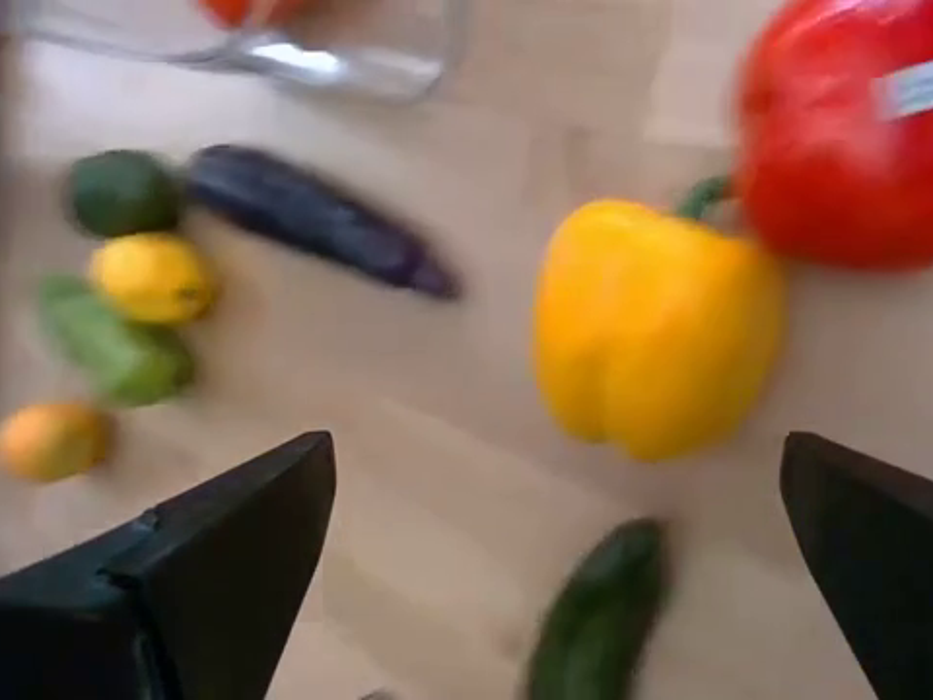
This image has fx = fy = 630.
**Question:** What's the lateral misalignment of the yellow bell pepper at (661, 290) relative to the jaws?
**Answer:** 3.1 cm right

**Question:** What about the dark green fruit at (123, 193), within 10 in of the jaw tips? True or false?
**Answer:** false

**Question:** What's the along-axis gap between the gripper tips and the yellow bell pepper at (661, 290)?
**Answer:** 7.0 cm

